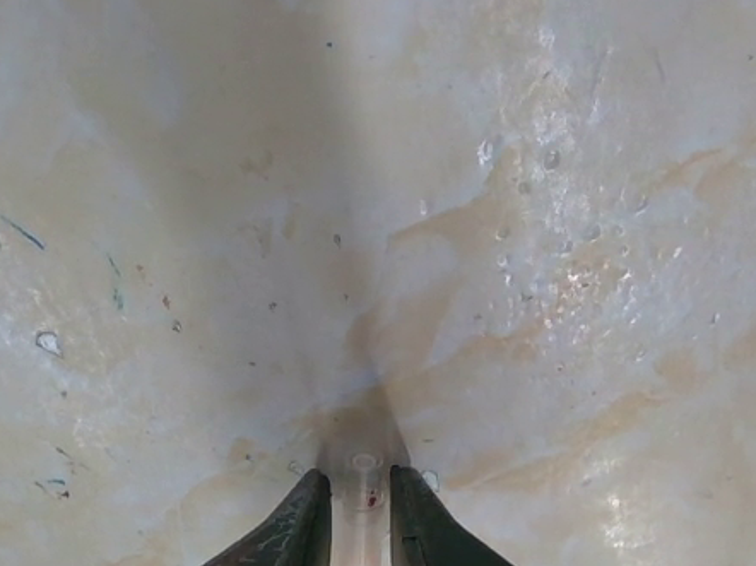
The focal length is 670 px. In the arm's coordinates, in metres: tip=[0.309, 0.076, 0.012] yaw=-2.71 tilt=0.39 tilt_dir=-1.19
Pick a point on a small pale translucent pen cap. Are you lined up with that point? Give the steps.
Small pale translucent pen cap: pixel (361, 532)
Going straight down, the gripper lands at: (361, 472)
Offset right in the image ≈ 0.000 m
Offset up in the image ≈ -0.017 m
Image right, in the arm's axes = (cos(yaw), sin(yaw)) = (cos(-2.71), sin(-2.71)) = (-0.908, -0.418)
Image up, in the arm's axes = (-sin(yaw), cos(yaw)) = (0.418, -0.908)
Move = offset right × image right + offset up × image up = 0.000 × (-0.908, -0.418) + (-0.017) × (0.418, -0.908) = (-0.007, 0.015) m
Goal = tip + move = (0.309, 0.076) + (-0.007, 0.015) = (0.302, 0.091) m
Distance to move = √((-0.007)² + 0.015²) = 0.017 m
Lined up (within 0.02 m)? 0.017 < 0.02, so yes
